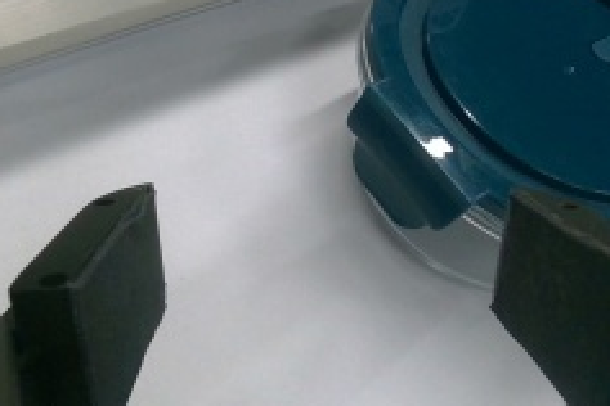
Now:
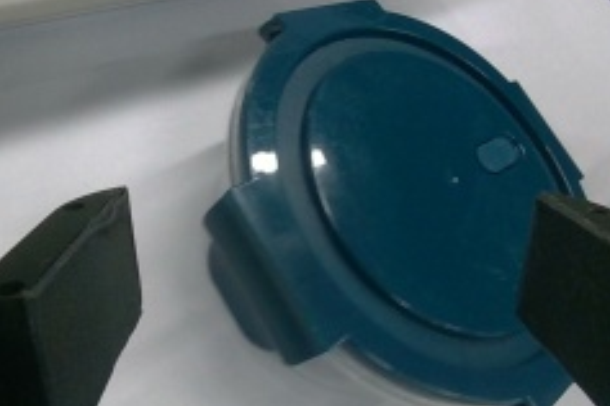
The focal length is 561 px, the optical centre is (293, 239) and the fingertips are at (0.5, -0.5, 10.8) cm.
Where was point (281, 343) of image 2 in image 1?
[428, 212]
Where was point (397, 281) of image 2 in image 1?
[532, 154]
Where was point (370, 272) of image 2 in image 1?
[505, 147]
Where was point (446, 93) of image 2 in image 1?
[553, 3]
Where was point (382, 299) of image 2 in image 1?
[519, 170]
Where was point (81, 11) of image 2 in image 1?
[216, 3]
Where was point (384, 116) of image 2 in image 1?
[496, 26]
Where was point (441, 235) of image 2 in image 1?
[566, 115]
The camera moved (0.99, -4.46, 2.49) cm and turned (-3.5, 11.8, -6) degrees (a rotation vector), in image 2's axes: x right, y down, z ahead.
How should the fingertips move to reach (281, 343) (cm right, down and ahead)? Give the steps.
In image 1: (428, 212)
Lens distortion: small
Corrected for the turn = (428, 212) rotated by (3.5, -11.8, 6) degrees = (314, 187)
Disparity in y = 187 − 343 = -156 px
Pixels from centre = 187 − 239 = -52 px
Depth = (focal length × move down − pixels from centre × move ahead) / disparity = (561 × (-4.46) − (-52) × 2.49) / (-156) = (-2502.06 − (-129.48)) / (-156) = -2372.58 / (-156) = 15.2 cm
Right of the camera = (x − centre x) × depth / focal length = (281 − 293) × 15.2 / 561 = -0.3 cm
Down from the camera = (y − centre y) × depth / focal length = (343 − 239) × 15.2 / 561 = 2.8 cm
From the fingertips = (right, down, depth) − fingertips = (-0.3, 2.8, 15.2) − (0.5, -0.5, 10.8) = (-0.8, 3.3, 4.4) cm
Would closing now pinch that exact spot? no
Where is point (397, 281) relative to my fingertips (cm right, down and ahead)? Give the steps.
In image 1: (532, 154)
Lens distortion: small
Corrected for the turn = (532, 154) rotated by (3.5, -11.8, 6) degrees = (415, 143)
Disparity in y = 143 − 281 = -138 px
Pixels from centre = 143 − 239 = -96 px
Depth = (focal length × move down − pixels from centre × move ahead) / disparity = (561 × (-4.46) − (-96) × 2.49) / (-138) = (-2502.06 − (-239.04)) / (-138) = -2263.02 / (-138) = 16.4 cm
Right of the camera = (x − centre x) × depth / focal length = (397 − 293) × 16.4 / 561 = 3.0 cm
Down from the camera = (y − centre y) × depth / focal length = (281 − 239) × 16.4 / 561 = 1.2 cm
From the fingertips = (right, down, depth) − fingertips = (3.0, 1.2, 16.4) − (0.5, -0.5, 10.8) = (2.5, 1.7, 5.6) cm
Would closing now pinch that exact spot? no
